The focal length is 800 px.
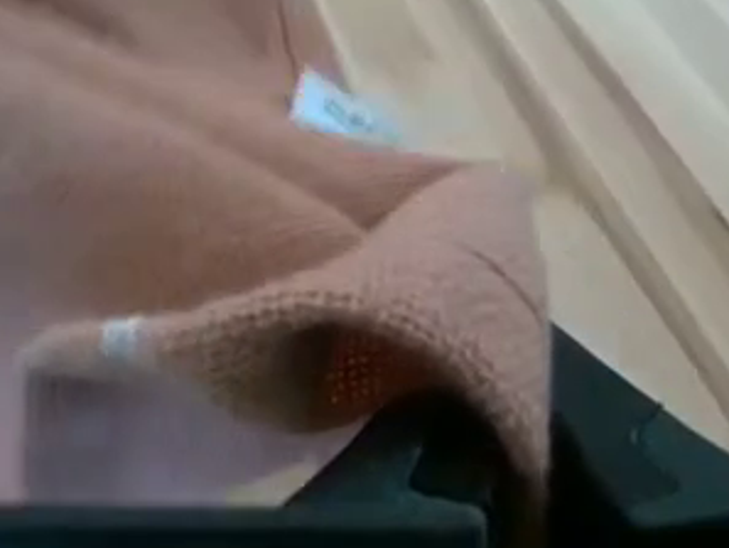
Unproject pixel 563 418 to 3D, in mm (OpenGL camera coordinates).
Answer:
(19, -14, -75)

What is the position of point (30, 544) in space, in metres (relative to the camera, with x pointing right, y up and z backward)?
(-0.014, -0.012, -0.036)

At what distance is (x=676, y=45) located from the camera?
0.43 meters

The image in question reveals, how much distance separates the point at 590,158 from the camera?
0.37 m

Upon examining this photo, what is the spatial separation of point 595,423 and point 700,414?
0.25 metres

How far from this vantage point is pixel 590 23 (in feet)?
1.42

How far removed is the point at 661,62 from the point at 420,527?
0.43 metres

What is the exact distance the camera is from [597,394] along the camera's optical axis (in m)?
0.08

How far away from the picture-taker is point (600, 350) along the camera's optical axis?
0.31m

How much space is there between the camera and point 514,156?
37.1 cm

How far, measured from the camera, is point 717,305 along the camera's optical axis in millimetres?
325

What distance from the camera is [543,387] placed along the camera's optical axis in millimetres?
80

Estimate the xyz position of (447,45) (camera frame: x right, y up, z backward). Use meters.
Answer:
(0.045, 0.122, -0.417)

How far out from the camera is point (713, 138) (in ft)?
1.26
